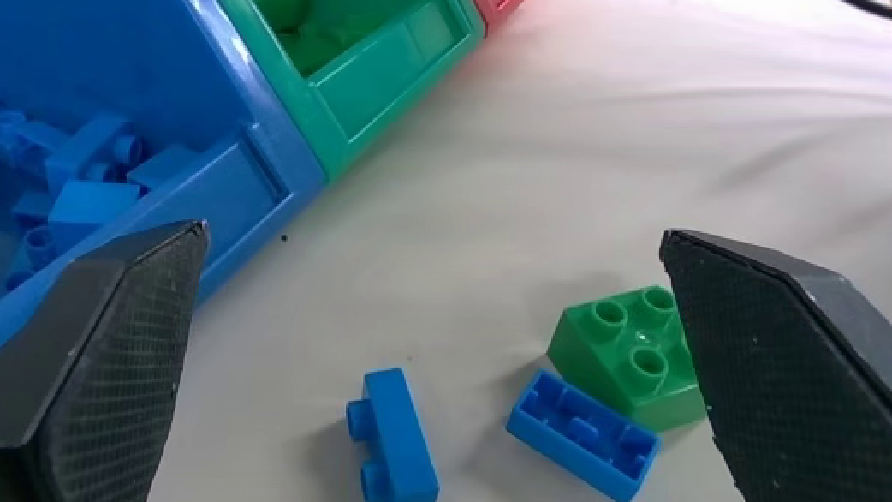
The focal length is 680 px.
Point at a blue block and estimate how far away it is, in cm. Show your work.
Pixel: (555, 418)
Edges: (518, 398), (645, 473)
Size in the image = √((645 − 518)² + (473 − 398)²) = 147 px
True size ≈ 3.3 cm
Distance = focal length × true size ÷ size in the image = 680 × 3.3 ÷ 147 = 15.3 cm
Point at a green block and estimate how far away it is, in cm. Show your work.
Pixel: (620, 345)
Edges: (604, 301), (638, 421)
Size in the image = √((638 − 604)² + (421 − 301)²) = 125 px
True size ≈ 3.3 cm
Distance = focal length × true size ÷ size in the image = 680 × 3.3 ÷ 125 = 18.0 cm
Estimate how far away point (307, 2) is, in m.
0.30
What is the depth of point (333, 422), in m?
0.17
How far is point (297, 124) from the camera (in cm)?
18.9
